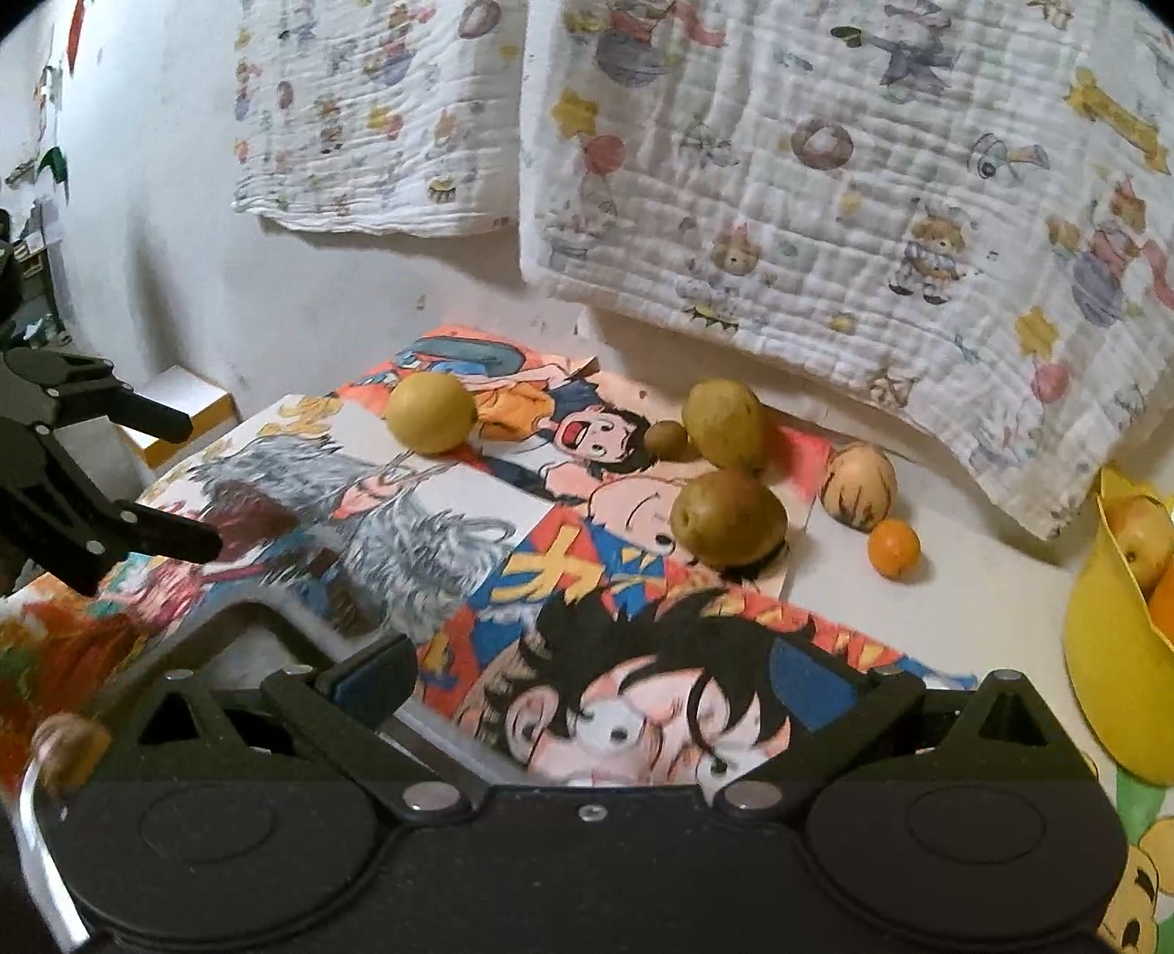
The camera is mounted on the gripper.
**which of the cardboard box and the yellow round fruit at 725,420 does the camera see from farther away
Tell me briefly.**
It's the cardboard box.

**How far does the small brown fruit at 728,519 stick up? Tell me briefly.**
Its top is 4.8cm up.

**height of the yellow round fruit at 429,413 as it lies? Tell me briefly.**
Its top is 4.7cm up.

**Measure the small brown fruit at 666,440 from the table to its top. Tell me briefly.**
I'd say 1.8cm.

